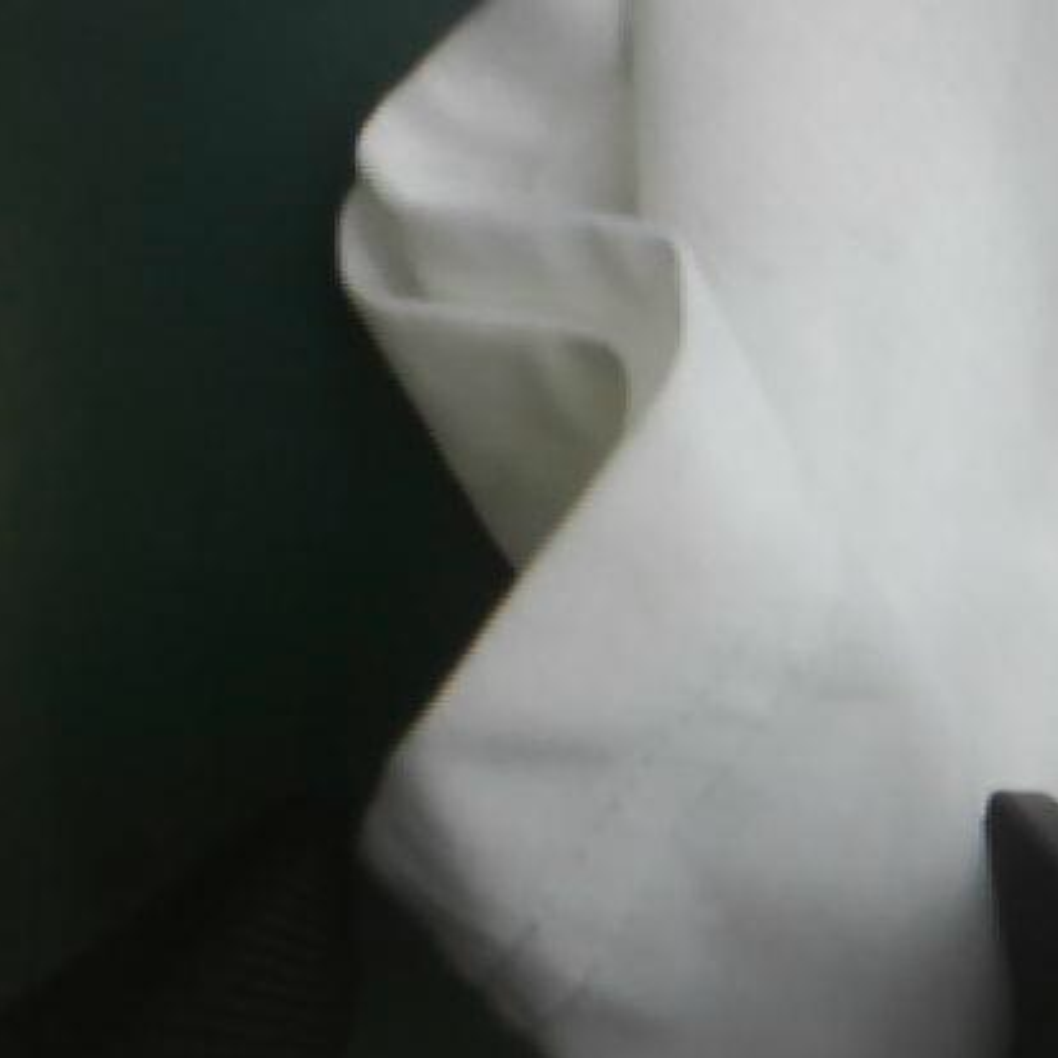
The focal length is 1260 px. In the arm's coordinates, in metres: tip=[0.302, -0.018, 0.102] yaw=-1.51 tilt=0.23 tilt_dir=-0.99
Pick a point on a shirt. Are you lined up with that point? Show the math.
Shirt: at (701, 765)
Going straight down, the gripper lands at: (680, 882)
Error right in the image ~ -0.002 m
Error up in the image ~ 0.020 m
Image right, in the arm's axes = (cos(yaw), sin(yaw)) = (cos(-1.51), sin(-1.51)) = (0.061, -0.998)
Image up, in the arm's axes = (-sin(yaw), cos(yaw)) = (0.998, 0.061)
Move = error right * image right + error up * image up = -0.002 * (0.061, -0.998) + 0.020 * (0.998, 0.061) = (0.020, 0.003) m
Target = tip + move = (0.302, -0.018) + (0.020, 0.003) = (0.322, -0.015) m
Length of the move = sqrt(0.020**2 + 0.003**2) = 0.02022 m
Lined up (within 0.02 m)? 0.02022 >= 0.02, so no
